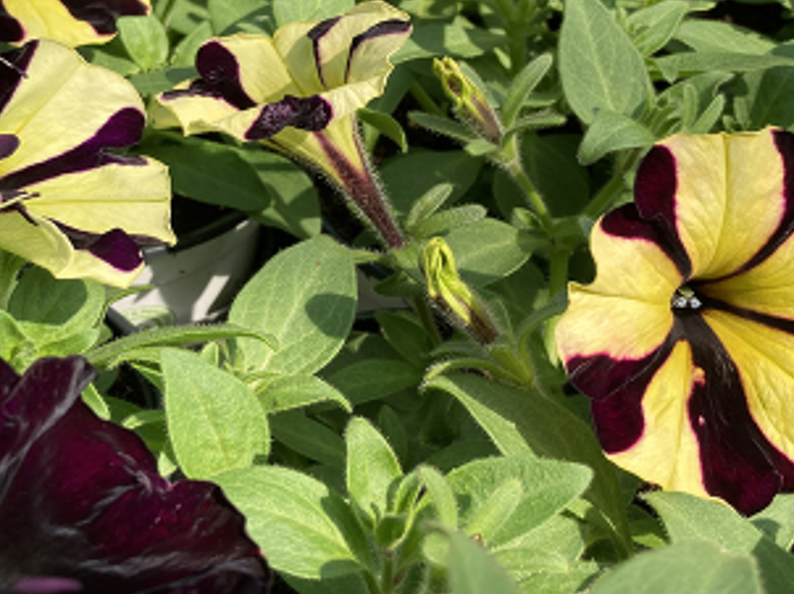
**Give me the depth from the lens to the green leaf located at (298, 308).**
398 millimetres

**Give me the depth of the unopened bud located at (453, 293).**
383 millimetres

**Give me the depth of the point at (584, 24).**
418 millimetres

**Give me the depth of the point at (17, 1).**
436 millimetres

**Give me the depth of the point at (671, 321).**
378 millimetres

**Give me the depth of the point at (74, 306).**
378 millimetres

